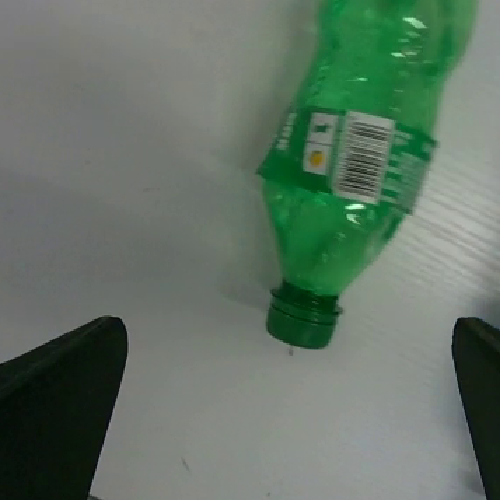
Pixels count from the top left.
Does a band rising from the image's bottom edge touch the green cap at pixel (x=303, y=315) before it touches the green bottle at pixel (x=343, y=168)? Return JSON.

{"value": "yes"}

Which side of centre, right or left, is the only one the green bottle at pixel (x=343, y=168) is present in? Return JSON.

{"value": "right"}

